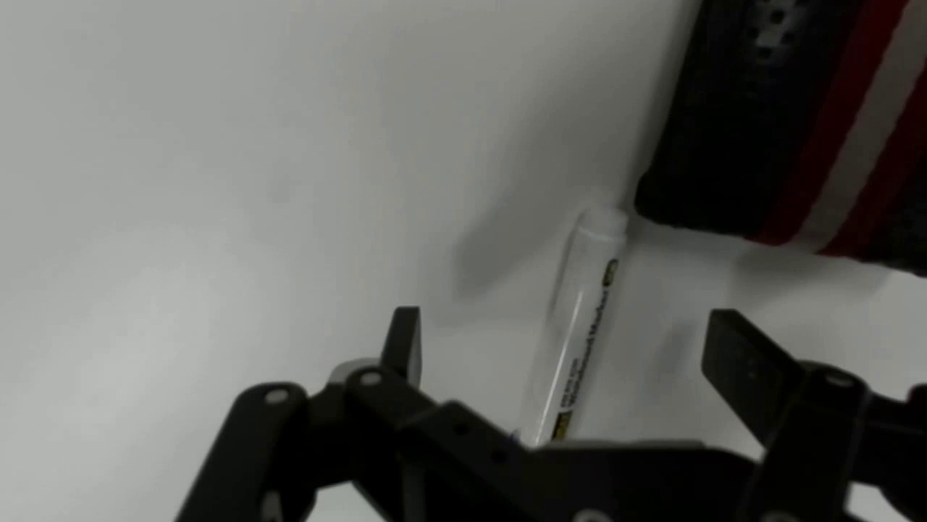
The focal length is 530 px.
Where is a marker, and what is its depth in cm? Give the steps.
Pixel: (580, 312)
Endpoints: (546, 317), (598, 332)
Apparent span = sqrt((598 - 546)^2 + (332 - 317)^2) = 54 px
Physical span ≈ 1.8 cm
Distance from the camera = focal length * physical span / apparent span = 530 * 1.8 / 54 = 17.7 cm
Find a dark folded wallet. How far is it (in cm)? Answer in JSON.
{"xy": [761, 138], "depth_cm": 13.2}
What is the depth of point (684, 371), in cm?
18.7
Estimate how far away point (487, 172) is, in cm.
16.1
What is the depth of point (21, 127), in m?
0.160
